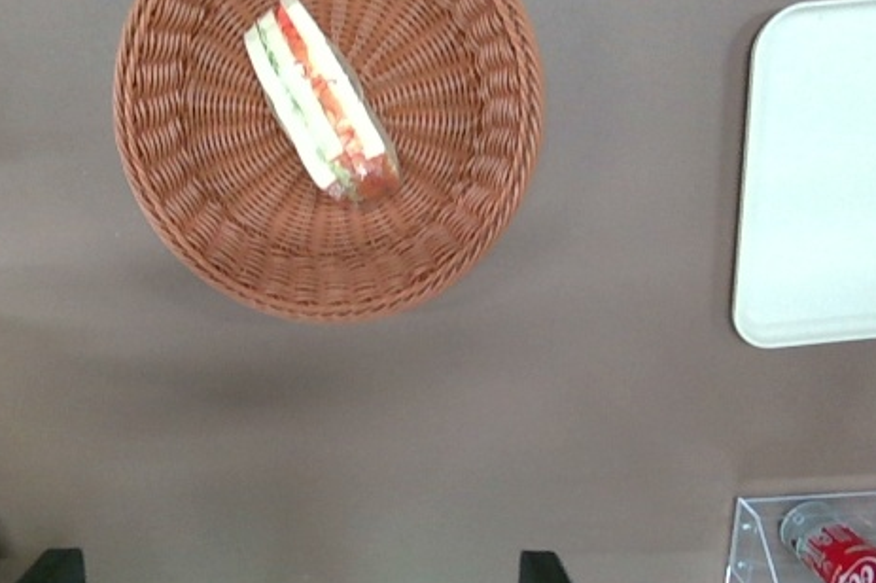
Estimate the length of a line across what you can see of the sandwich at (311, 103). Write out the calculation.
True size ≈ 5.3 cm
Edges: (278, 122), (353, 81)
Size in the image = √((353 - 278)² + (122 - 81)²) = 85 px
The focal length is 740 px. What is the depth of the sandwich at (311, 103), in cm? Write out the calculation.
Distance from the camera = focal length × true size / size in the image = 740 × 5.3 / 85 = 46.1 cm
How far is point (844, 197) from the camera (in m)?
0.577
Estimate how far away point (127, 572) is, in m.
0.689
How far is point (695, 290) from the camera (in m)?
0.603
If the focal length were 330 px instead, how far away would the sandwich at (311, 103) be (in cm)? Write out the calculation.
Distance from the camera = focal length × true size / size in the image = 330 × 5.3 / 85 = 20.6 cm
